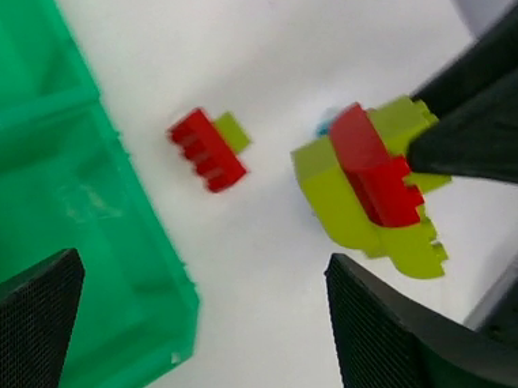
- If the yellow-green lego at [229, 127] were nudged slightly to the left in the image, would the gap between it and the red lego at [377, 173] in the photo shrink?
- no
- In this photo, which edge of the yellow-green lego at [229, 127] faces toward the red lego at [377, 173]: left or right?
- right
